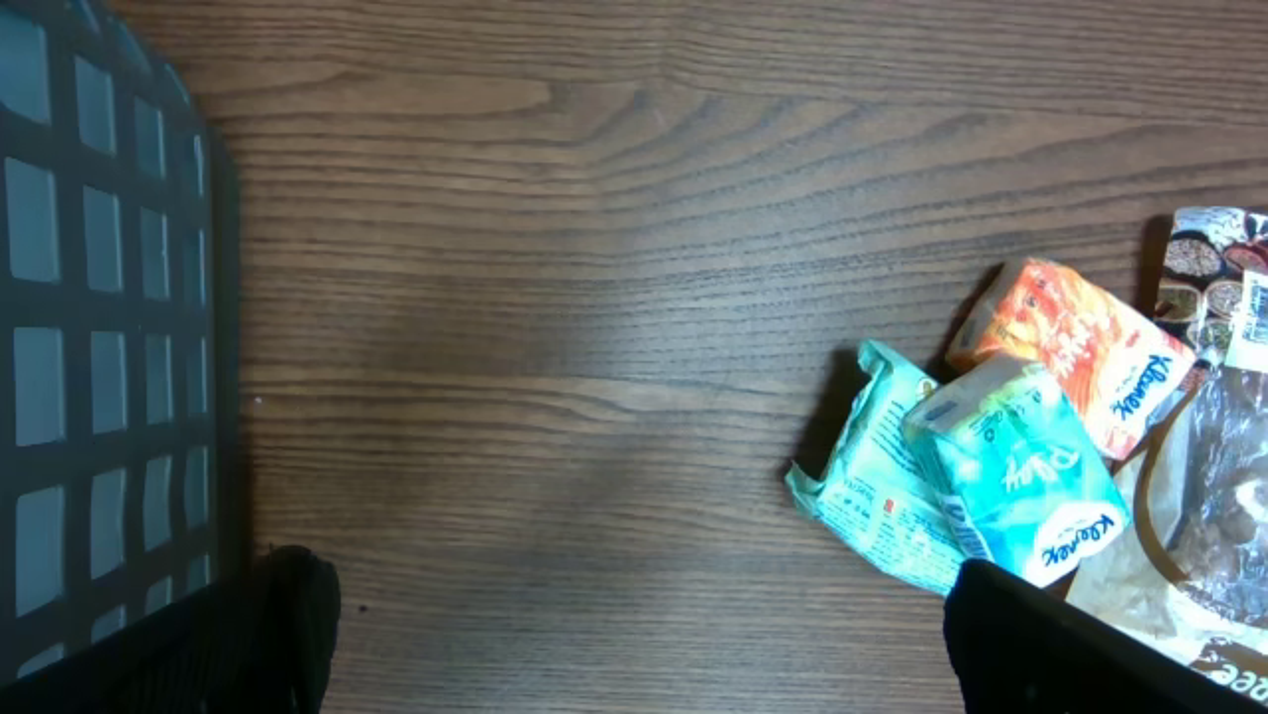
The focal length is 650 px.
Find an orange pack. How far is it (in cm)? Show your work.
Location: (1045, 318)
Opposite edges: (981, 298), (1156, 407)
Size in pixels = sqrt((1156 - 981)^2 + (407 - 298)^2) = 206 px
True size: about 7.9 cm
Depth = focal length * true size / size in pixels = 650 * 7.9 / 206 = 24.9 cm
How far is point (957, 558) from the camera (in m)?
0.243
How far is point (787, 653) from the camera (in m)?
0.272
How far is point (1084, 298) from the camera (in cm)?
25.1
